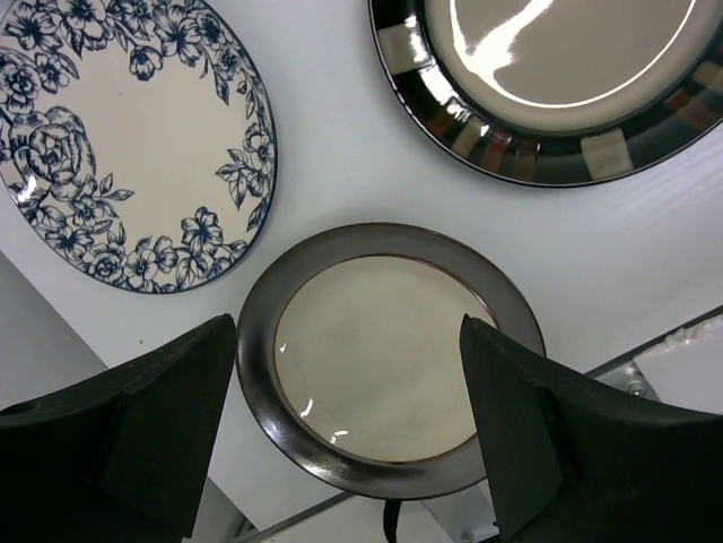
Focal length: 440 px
> What's the camera depth reading for the point at x=465, y=441 in inches? A rough figure will do.
13
> camera to the point at x=365, y=278 distance pls
Answer in inches. A rough figure will do.
12
> Does the point at x=159, y=269 lie beyond 26 inches of the camera?
no
